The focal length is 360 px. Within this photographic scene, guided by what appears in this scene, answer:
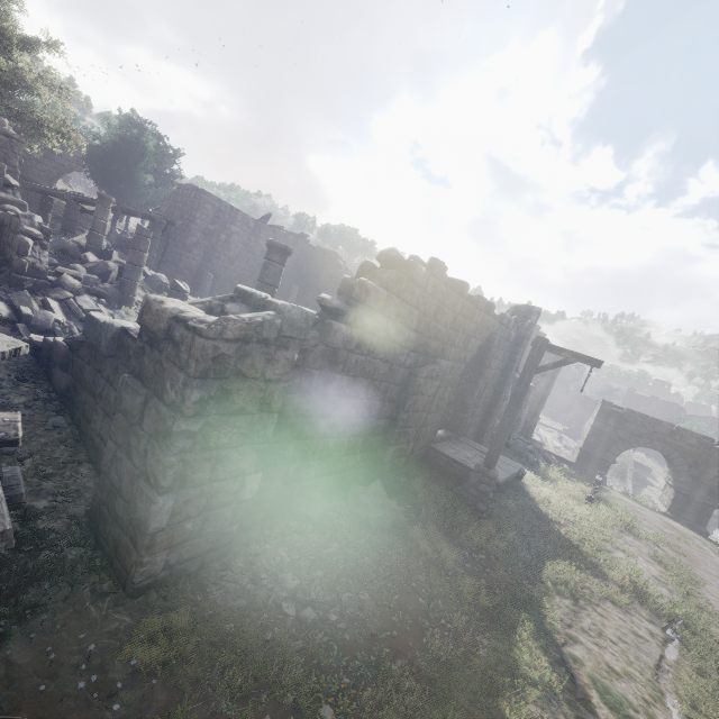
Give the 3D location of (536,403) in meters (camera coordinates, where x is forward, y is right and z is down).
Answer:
(27.70, 13.64, 3.42)

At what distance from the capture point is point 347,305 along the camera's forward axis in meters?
6.16

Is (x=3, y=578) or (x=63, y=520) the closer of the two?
(x=3, y=578)

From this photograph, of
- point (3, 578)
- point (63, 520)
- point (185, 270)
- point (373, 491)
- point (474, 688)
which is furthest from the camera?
point (185, 270)

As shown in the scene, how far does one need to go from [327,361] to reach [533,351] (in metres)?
5.77

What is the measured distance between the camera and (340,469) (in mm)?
7438

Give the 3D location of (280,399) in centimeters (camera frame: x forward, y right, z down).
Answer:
(473, -104, 53)

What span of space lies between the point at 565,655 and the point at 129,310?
13.8m

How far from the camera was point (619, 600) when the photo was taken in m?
7.03

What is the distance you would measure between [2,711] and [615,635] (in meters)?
8.14

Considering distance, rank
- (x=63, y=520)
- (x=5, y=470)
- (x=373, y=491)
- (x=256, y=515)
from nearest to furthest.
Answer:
(x=5, y=470)
(x=63, y=520)
(x=256, y=515)
(x=373, y=491)

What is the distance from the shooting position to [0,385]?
6.20 m

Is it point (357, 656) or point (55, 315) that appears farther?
point (55, 315)

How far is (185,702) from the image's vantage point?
3.07 m

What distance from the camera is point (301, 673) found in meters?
3.86

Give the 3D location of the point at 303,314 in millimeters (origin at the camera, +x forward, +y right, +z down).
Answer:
(4504, -697, -570)

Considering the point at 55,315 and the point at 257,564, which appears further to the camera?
the point at 55,315

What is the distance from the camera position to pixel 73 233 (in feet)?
52.4

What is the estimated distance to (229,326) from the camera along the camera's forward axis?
382cm

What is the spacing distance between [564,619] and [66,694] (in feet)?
22.5

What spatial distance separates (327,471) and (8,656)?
182 inches

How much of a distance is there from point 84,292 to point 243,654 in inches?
436

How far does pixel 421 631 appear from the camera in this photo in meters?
4.96
